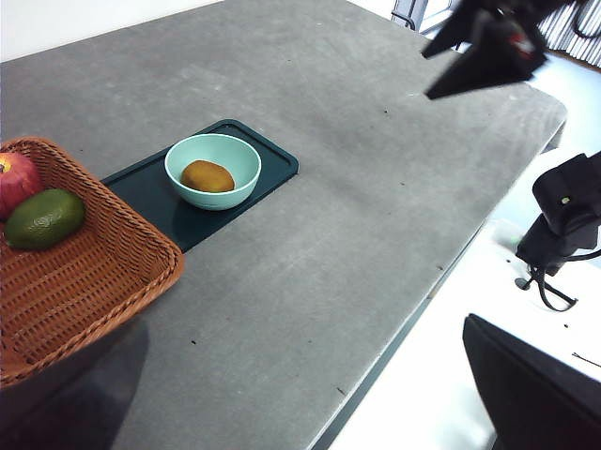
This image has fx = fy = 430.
The forward distance from the fingertips along the gripper's axis to the brownish-orange fruit located at (208,176) is 0.43 meters.
Counting only the direction the gripper points, the brown wicker basket located at (84,271) is ahead of the jaw tips by 0.32 meters.
The separation between the fingertips and the green fruit located at (42,217) measures 0.43 meters.
The horizontal offset in the image from the tool tip to the brownish-orange fruit located at (208,176) is 0.13 meters to the left.
With respect to the fingers, the brown wicker basket located at (84,271) is located on the left.
